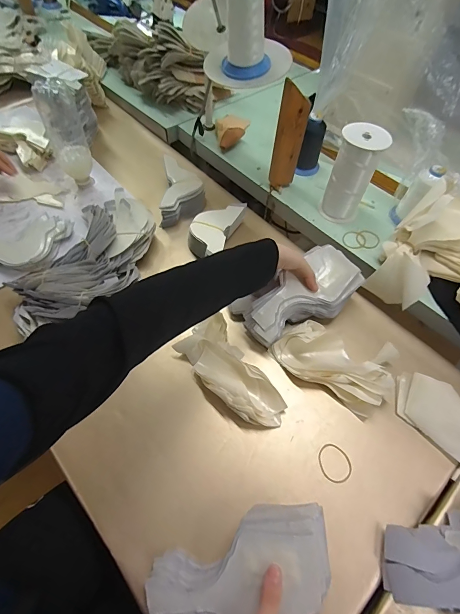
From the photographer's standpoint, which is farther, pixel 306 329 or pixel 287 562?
pixel 306 329

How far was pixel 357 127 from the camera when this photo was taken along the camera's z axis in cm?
55.3

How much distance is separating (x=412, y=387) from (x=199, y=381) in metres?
0.31

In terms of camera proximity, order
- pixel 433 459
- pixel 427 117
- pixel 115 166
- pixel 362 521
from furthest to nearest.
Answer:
pixel 115 166 → pixel 427 117 → pixel 433 459 → pixel 362 521

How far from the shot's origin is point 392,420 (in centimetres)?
48.2

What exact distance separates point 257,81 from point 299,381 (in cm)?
44.6

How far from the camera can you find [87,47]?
821 mm

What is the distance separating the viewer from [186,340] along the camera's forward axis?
0.51 meters

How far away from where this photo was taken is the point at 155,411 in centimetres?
48.0

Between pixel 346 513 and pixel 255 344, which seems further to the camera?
pixel 255 344

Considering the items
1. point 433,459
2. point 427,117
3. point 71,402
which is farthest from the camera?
point 427,117

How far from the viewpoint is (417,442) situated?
46.9 centimetres

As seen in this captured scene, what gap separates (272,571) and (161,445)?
0.20 metres

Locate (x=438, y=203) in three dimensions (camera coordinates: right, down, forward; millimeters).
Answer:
(335, -166, 547)

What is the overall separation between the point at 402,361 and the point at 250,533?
0.35m

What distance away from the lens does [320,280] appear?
0.53 metres

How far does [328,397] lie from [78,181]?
62.7 cm

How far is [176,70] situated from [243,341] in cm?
65.1

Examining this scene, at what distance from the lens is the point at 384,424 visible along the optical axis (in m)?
0.48

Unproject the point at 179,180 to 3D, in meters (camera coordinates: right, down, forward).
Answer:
(-0.100, -0.250, 0.673)

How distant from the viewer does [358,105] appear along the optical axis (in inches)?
26.41

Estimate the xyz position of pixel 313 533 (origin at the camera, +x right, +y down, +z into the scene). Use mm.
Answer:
(84, 227, 342)

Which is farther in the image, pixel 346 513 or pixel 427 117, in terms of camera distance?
pixel 427 117
